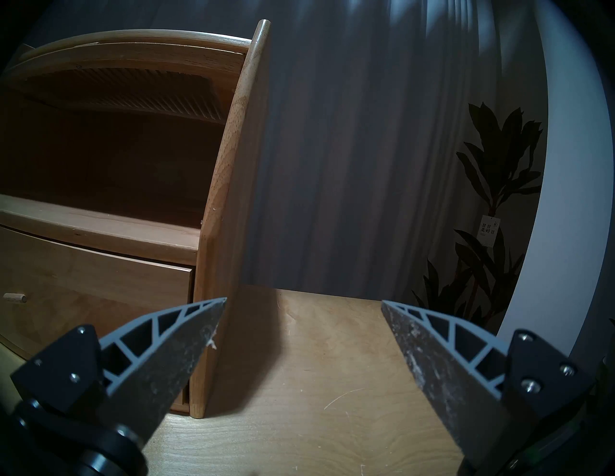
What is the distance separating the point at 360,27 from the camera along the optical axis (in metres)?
0.995

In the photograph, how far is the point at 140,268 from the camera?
0.163 meters

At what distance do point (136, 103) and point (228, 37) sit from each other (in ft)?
0.660

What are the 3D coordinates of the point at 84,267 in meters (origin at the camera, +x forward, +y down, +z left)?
(0.156, 0.025, 0.171)

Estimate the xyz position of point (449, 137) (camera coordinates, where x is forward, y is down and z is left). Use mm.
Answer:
(1110, -504, -745)

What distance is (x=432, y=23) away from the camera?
1.016 m

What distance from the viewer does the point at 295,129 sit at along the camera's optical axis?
40.15 inches

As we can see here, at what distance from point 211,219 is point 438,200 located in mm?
1265

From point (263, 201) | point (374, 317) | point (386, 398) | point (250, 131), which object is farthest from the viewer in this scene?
point (263, 201)

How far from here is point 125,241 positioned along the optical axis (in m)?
0.161

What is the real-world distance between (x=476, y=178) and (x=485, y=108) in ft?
0.994

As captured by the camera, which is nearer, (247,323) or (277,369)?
(277,369)

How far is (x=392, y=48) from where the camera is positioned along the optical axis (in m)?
1.016

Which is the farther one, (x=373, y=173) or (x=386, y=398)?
(x=373, y=173)

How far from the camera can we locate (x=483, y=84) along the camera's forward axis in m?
1.108

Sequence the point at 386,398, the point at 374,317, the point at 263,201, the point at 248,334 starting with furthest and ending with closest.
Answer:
the point at 263,201
the point at 374,317
the point at 248,334
the point at 386,398

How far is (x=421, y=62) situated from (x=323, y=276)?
1196mm

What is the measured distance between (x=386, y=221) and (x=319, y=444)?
1.060 metres

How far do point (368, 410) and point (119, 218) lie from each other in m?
0.339

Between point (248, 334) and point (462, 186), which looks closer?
point (248, 334)

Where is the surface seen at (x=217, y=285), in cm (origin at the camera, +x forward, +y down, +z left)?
(19.3, 4.2, 7.3)

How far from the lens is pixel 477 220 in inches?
47.95

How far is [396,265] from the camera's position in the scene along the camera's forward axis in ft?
3.889
